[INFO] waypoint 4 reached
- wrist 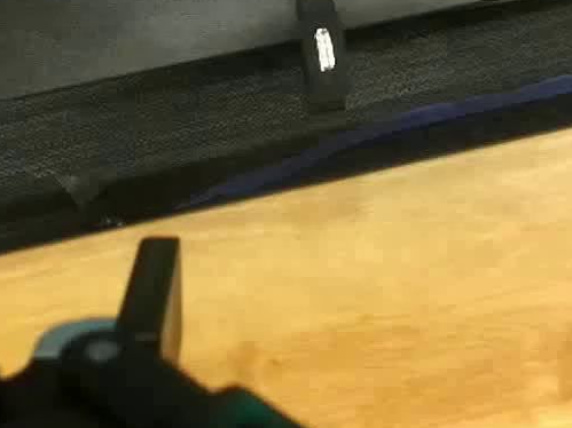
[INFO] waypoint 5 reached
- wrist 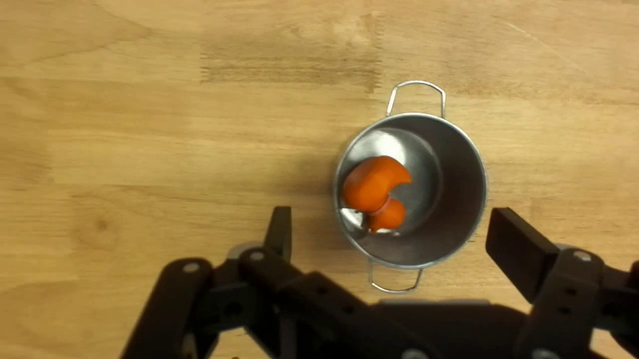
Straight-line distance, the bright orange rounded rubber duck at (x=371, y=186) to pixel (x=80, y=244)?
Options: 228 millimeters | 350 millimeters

228 millimeters

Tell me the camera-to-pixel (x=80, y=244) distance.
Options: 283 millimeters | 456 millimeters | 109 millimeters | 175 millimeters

283 millimeters

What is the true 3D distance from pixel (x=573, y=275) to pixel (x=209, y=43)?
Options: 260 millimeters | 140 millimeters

260 millimeters

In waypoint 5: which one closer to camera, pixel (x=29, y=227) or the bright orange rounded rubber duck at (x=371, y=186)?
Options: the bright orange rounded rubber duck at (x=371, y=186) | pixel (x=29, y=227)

the bright orange rounded rubber duck at (x=371, y=186)

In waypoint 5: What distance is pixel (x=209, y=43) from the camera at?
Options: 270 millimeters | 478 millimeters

270 millimeters

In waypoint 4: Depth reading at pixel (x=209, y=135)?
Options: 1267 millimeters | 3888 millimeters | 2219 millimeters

1267 millimeters

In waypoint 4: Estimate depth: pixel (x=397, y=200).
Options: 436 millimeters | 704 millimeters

436 millimeters

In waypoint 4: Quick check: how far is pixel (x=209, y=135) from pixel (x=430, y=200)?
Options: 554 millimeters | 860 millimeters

860 millimeters

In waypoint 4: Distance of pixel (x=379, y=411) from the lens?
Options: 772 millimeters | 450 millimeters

450 millimeters

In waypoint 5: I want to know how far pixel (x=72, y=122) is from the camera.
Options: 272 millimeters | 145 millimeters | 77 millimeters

272 millimeters

